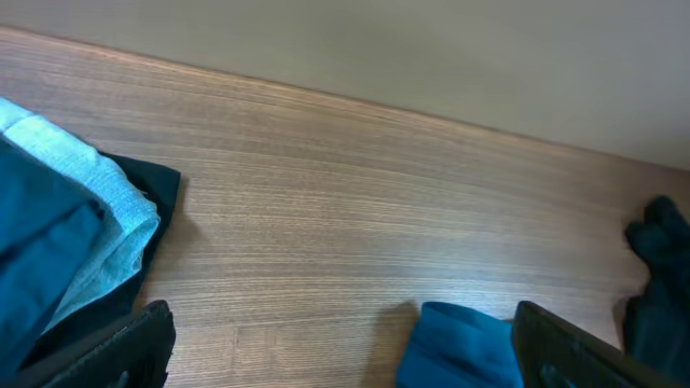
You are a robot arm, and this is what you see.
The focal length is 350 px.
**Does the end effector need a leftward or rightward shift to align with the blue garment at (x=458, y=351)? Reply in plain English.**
To center on the blue garment at (x=458, y=351), the arm must translate right.

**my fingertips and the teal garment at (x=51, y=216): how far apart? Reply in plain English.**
From the end effector fingertips to the teal garment at (x=51, y=216) it is 22.2 cm.

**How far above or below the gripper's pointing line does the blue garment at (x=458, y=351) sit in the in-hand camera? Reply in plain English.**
Seen from the wrist camera, the blue garment at (x=458, y=351) sits off the gripper axis vertically, at 24.2 cm down.

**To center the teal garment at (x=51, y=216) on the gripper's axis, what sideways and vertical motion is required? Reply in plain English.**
To line the gripper up with the teal garment at (x=51, y=216) in its own frame, it should move 18.5 cm left and 3.6 cm down.

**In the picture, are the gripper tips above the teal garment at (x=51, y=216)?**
No.

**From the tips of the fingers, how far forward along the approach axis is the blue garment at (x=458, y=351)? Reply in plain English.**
The approach depth from the fingertips to the blue garment at (x=458, y=351) is about 18.9 cm.

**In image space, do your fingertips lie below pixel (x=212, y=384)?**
No.

